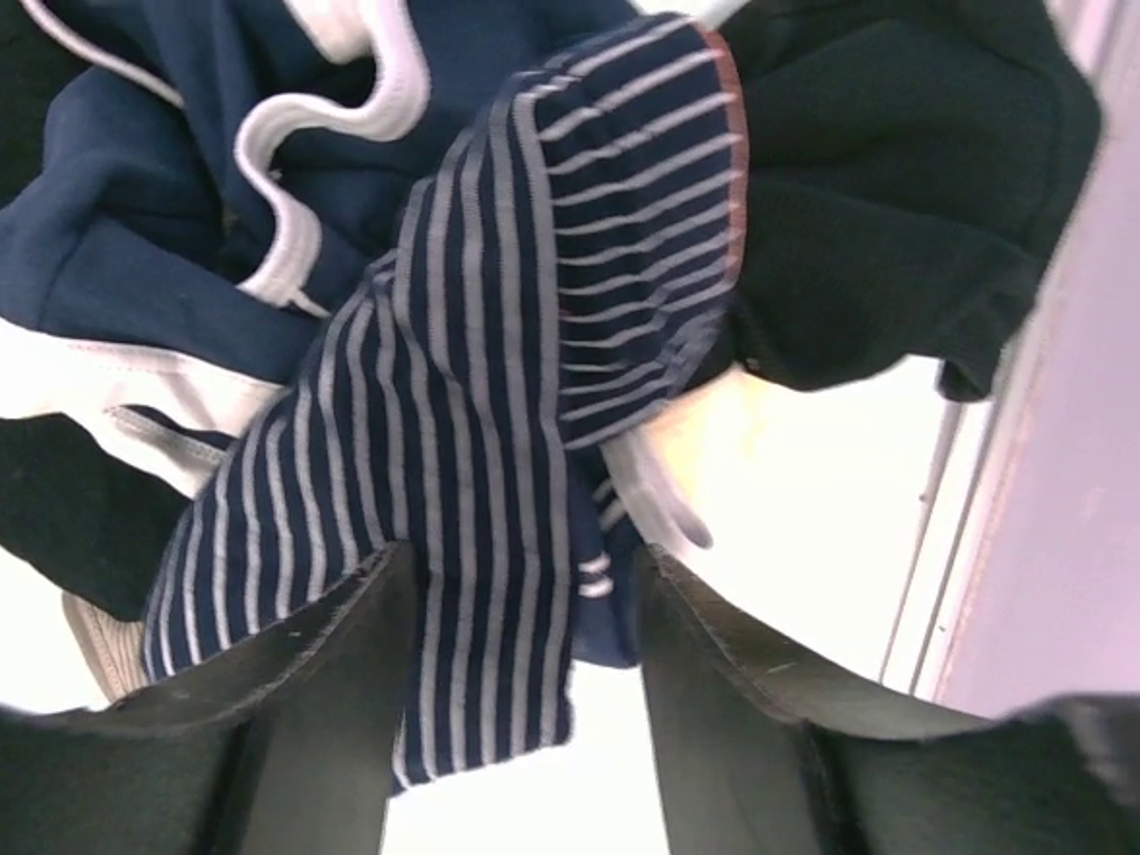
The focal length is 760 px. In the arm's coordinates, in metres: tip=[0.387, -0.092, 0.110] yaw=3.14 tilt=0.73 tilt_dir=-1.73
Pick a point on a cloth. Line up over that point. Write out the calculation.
Cloth: pixel (543, 305)
Spot straight below the gripper: (522, 556)
Error right in the picture ≈ 0.003 m
Error up in the picture ≈ 0.048 m
Picture right, in the arm's axes = (cos(yaw), sin(yaw)) = (cos(3.14), sin(3.14)) = (-1.000, 0.002)
Picture up, in the arm's axes = (-sin(yaw), cos(yaw)) = (-0.002, -1.000)
Move = error right × picture right + error up × picture up = 0.003 × (-1.000, 0.002) + 0.048 × (-0.002, -1.000) = (-0.003, -0.048) m
Target = tip + move = (0.387, -0.092) + (-0.003, -0.048) = (0.384, -0.140) m
Distance to move = √((-0.003)² + (-0.048)²) = 0.048 m
Lined up to begin with (within 0.02 m)? 0.048 ≥ 0.02, so no
